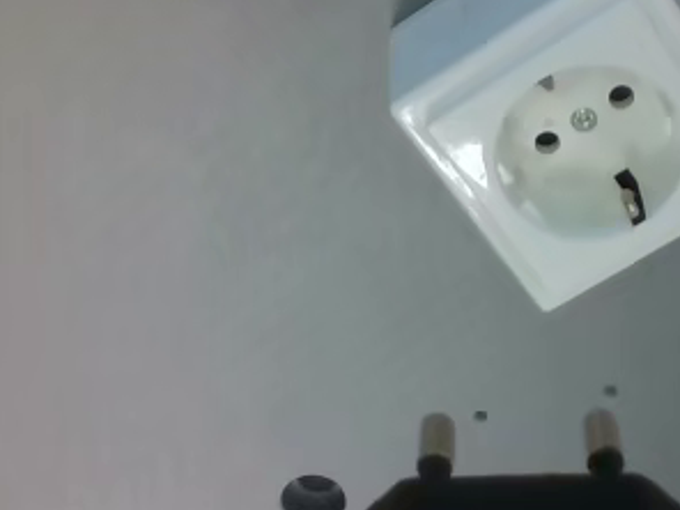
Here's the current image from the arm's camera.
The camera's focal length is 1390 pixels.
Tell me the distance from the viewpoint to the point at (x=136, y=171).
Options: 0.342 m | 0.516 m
0.342 m
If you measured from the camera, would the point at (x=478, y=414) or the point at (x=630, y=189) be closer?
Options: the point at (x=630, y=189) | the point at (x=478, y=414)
the point at (x=630, y=189)
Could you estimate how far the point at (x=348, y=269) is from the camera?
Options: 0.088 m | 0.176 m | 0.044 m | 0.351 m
0.351 m
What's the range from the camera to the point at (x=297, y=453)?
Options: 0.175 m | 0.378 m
0.378 m
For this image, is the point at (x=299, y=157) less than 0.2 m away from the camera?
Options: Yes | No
No
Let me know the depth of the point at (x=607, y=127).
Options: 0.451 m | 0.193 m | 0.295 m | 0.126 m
0.295 m
